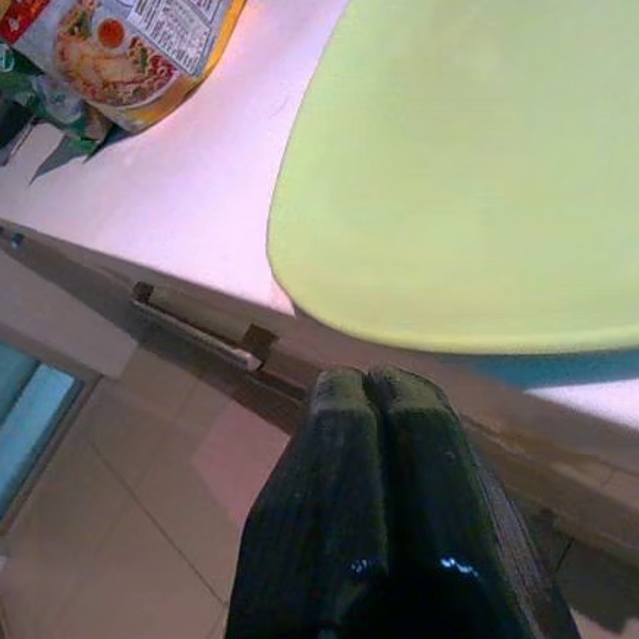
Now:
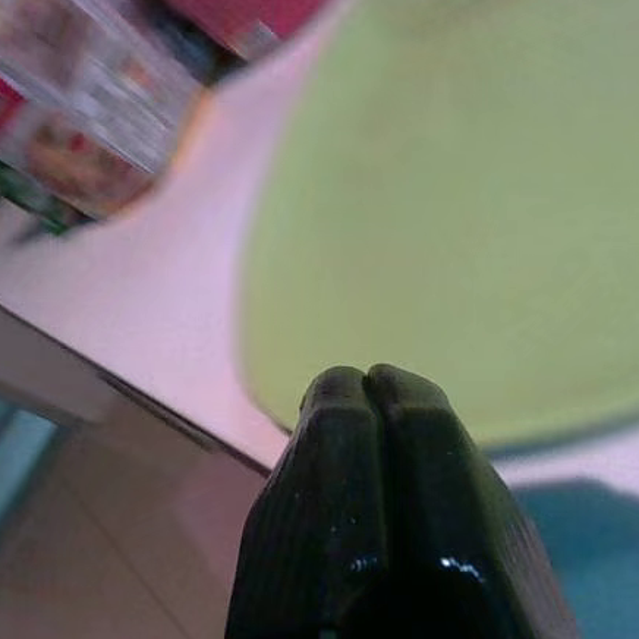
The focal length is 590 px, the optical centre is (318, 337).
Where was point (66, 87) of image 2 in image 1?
out of view
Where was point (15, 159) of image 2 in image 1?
[45, 57]
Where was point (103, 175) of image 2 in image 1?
[140, 76]
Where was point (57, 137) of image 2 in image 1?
[91, 27]
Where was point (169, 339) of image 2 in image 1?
[219, 228]
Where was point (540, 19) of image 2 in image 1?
out of view
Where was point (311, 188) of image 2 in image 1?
[384, 47]
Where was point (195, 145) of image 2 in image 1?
[237, 45]
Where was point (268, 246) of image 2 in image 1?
[338, 109]
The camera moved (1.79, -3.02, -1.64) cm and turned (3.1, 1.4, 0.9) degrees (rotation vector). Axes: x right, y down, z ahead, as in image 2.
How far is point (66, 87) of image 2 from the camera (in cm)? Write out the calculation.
Match in image 1: out of view, so can't triangulate
Depth: about 30.9 cm
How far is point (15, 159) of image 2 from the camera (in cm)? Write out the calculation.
Match in image 1: (45, 57)
Lens distortion: small
With the camera's turn undone = (45, 57) rotated by (-3.1, -1.4, -0.9) degrees = (30, 97)
Parallax in y = 97 - 159 = -62 px
Pixels from centre = 97 - 337 = -240 px
Depth = (focal length * move down - pixels from centre * move ahead) / parallax = (590 * (-3.02) - (-240) * (-1.64)) / (-62) = (-1781.8 - 393.6) / (-62) = -2175.4 / (-62) = 35.1 cm
